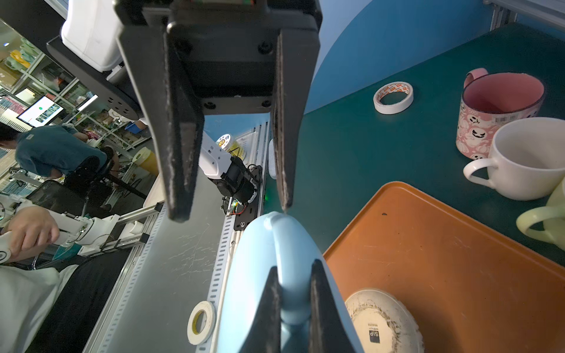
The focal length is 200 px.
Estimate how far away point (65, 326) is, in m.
0.684
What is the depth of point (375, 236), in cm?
37.2
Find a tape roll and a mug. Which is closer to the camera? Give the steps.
Tape roll: pixel (399, 86), depth ≈ 54.0 cm
Mug: pixel (516, 140), depth ≈ 28.1 cm
Depths: 28.1 < 54.0
Closer to the camera: mug
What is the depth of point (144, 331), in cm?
51.3
